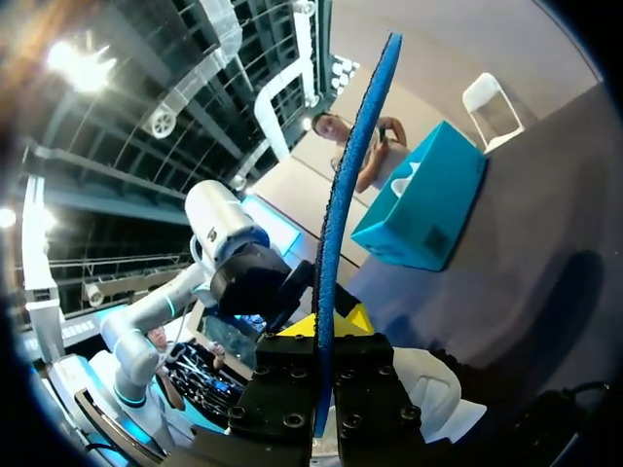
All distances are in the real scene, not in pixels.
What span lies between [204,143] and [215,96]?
46.96 inches

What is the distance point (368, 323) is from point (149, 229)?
528.3cm

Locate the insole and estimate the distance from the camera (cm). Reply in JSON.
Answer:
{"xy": [341, 215], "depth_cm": 7.3}

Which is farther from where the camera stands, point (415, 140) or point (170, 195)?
point (170, 195)

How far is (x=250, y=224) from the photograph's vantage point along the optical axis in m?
0.270

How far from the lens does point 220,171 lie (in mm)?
4932

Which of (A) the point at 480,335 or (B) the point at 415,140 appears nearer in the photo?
(A) the point at 480,335

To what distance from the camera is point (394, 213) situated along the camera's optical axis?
321 mm

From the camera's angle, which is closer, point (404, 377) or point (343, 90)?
point (404, 377)

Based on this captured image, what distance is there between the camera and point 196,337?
7.063ft

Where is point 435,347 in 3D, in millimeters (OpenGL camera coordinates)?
(147, -145, -218)

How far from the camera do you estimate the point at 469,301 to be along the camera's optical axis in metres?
0.215

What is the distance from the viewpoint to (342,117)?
89.94 inches

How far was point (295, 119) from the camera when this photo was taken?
5.289 meters

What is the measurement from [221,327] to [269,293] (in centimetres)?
257.4

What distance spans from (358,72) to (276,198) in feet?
6.119

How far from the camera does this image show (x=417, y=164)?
0.500 metres

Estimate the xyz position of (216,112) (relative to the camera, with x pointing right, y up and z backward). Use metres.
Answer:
(-2.355, 2.749, -3.345)
